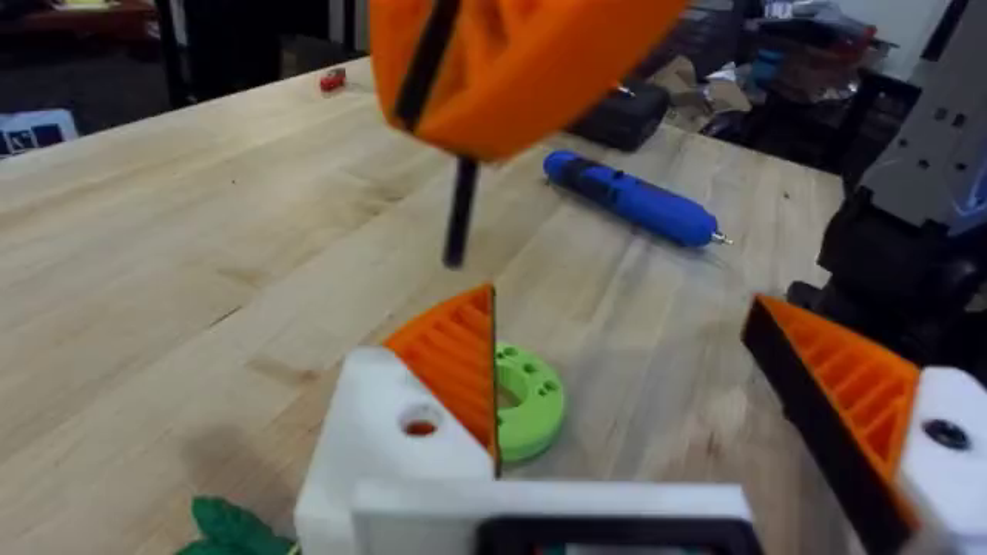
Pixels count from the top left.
- the blue screwdriver max extent (m): 0.226
- estimated width of the blue screwdriver (m): 0.045
- the bright green disc range from camera (m): 0.346
- estimated depth of the blue screwdriver (m): 0.590
